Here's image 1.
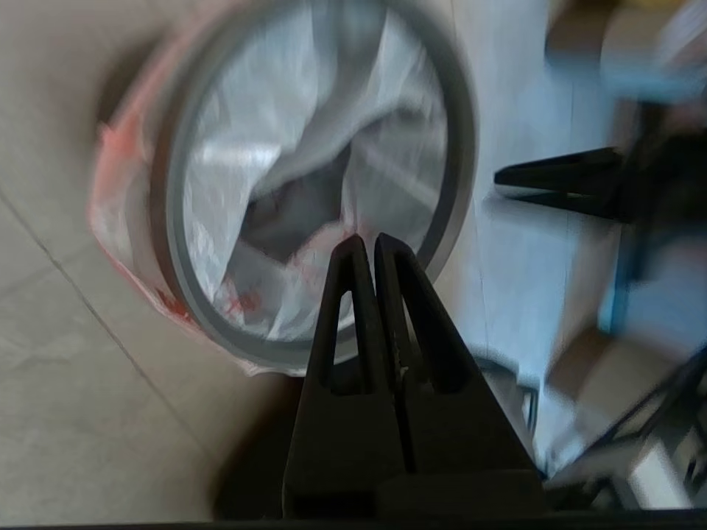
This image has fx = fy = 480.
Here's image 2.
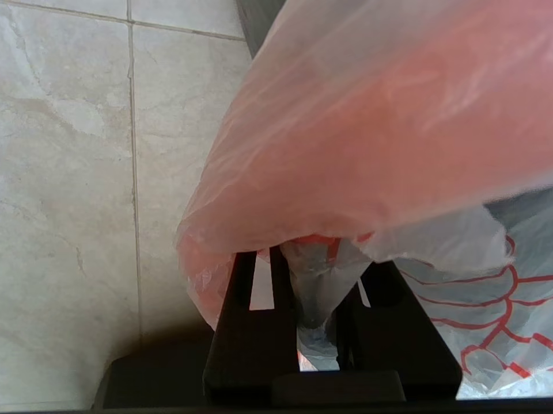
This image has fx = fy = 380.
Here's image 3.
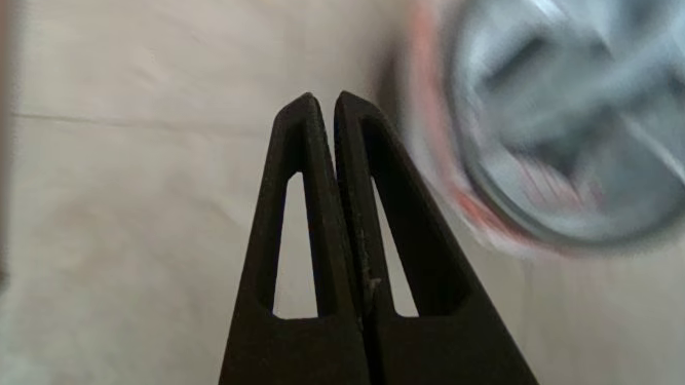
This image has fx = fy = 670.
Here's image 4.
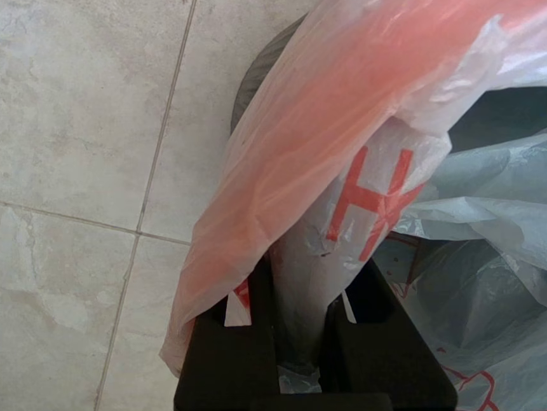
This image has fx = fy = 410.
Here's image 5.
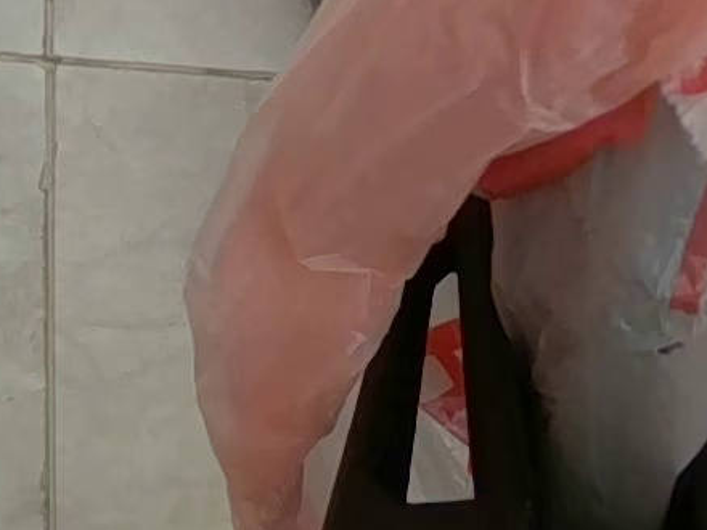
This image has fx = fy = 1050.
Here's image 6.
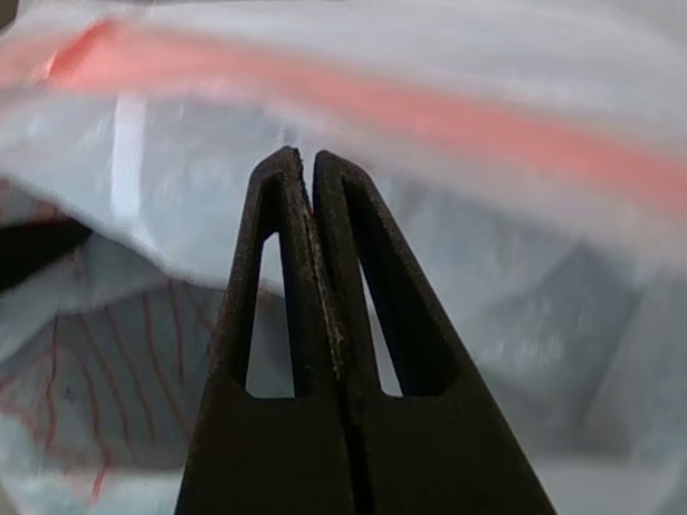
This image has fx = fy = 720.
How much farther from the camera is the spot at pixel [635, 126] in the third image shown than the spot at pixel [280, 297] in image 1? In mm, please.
247 mm
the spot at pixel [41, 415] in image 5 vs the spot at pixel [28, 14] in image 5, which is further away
the spot at pixel [41, 415] in image 5
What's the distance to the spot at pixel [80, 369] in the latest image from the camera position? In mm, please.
roughly 266 mm
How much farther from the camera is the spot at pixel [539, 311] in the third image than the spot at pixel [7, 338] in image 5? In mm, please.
435 mm
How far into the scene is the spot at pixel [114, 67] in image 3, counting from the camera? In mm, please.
roughly 695 mm
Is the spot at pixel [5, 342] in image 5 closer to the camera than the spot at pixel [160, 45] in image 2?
no
